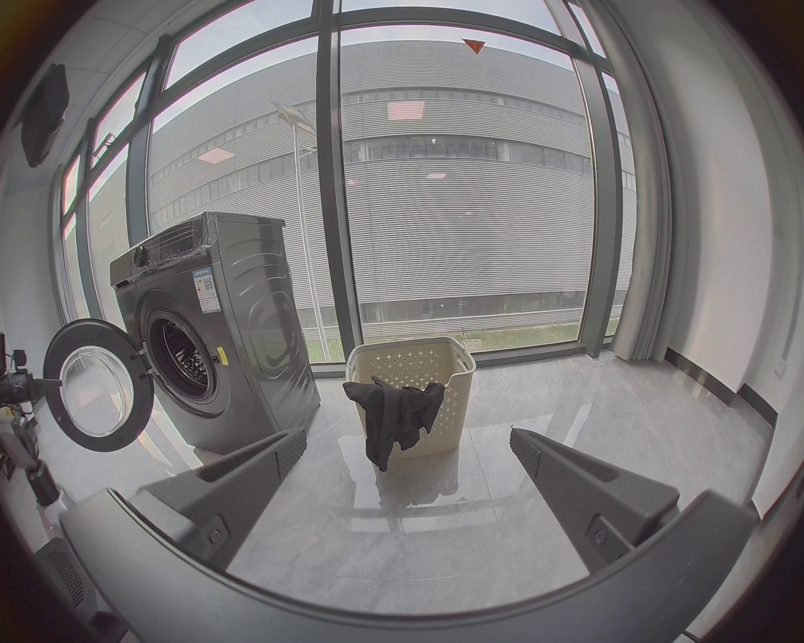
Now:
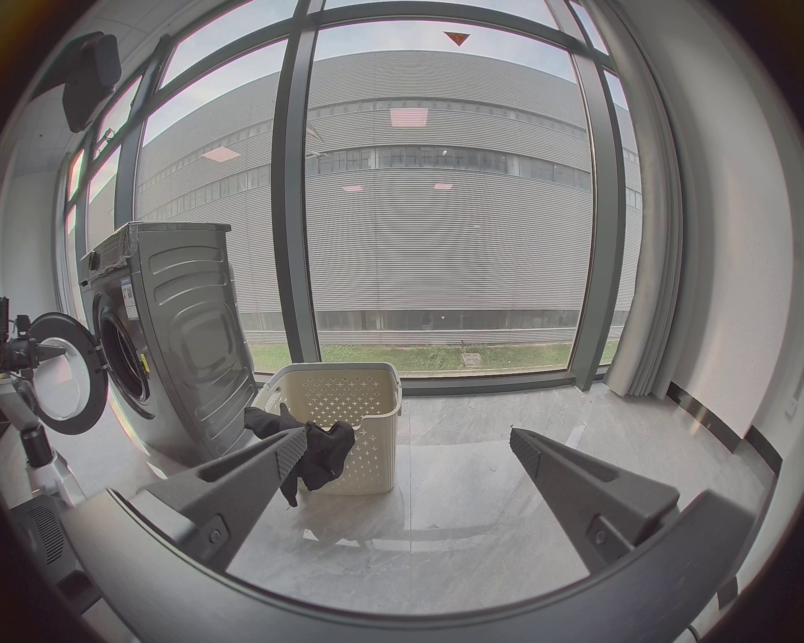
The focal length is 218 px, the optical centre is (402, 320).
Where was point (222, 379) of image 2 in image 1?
[287, 370]
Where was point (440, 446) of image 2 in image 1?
[486, 407]
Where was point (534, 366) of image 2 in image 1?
[550, 339]
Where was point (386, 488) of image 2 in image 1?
[455, 444]
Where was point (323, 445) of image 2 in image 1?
[422, 403]
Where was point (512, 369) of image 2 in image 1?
[532, 342]
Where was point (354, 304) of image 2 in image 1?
[395, 292]
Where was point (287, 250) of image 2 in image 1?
[339, 244]
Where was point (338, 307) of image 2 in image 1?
[381, 295]
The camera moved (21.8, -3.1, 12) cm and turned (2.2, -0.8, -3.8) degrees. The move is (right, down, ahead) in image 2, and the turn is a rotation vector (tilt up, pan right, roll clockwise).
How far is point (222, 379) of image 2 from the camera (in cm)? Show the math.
Same point in image 1: (287, 370)
Lens distortion: too large to triangulate
Depth ≈ 61.6 cm
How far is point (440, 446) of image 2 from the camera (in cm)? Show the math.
Same point in image 1: (486, 407)
Lens distortion: too large to triangulate
Depth ≈ 75.7 cm
